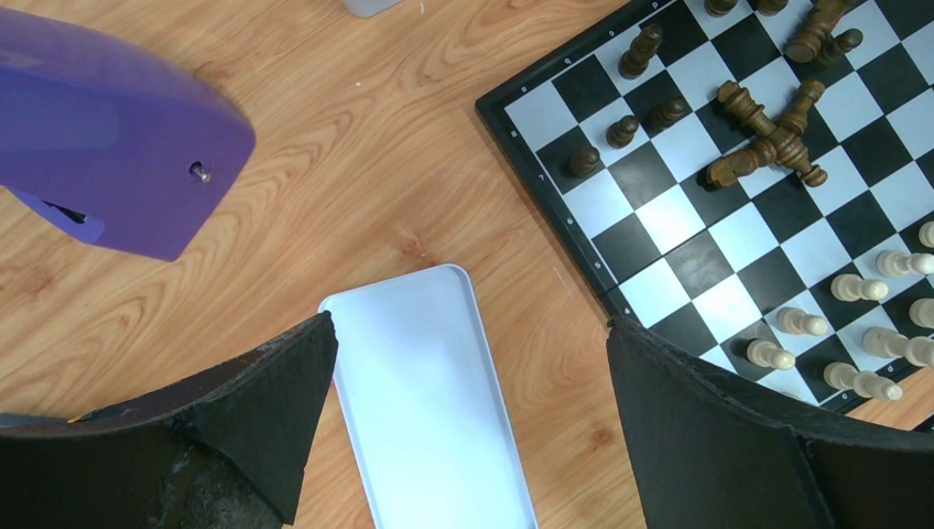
- Would the board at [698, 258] remain out ahead of the end effector after it moves 0.2 meters forward?
= no
- Quick one: lateral offset from the jaws to the board, in metres? No need to be exact.
= right by 0.14
